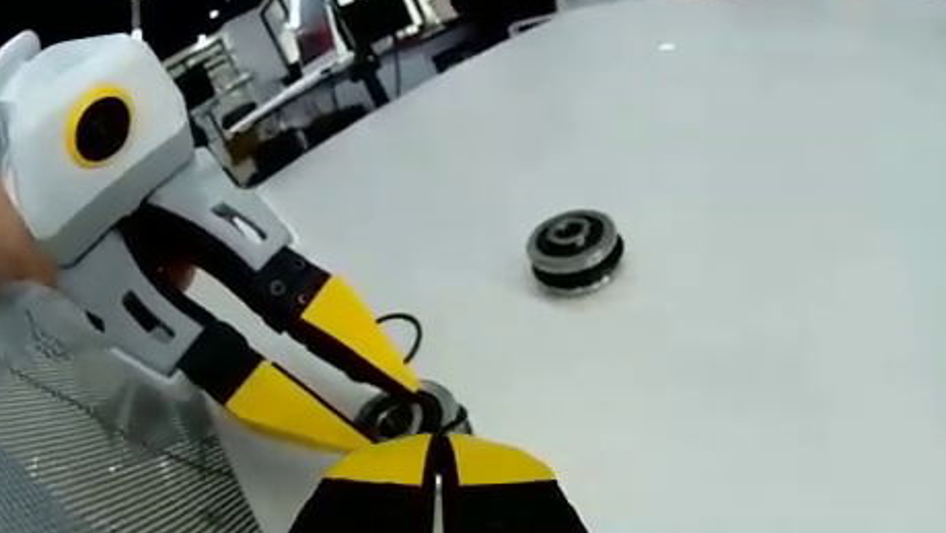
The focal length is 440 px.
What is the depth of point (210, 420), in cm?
20.1
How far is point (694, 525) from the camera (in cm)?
8.0
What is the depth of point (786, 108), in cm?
21.9
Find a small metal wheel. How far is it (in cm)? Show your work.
Position in the image: (574, 247)
Edge pixels: (532, 263), (622, 241)
Size in pixels = sqrt((622 - 532)^2 + (263 - 241)^2) = 93 px
True size ≈ 4.0 cm
Distance from the camera = focal length * true size / size in pixels = 440 * 4.0 / 93 = 18.9 cm
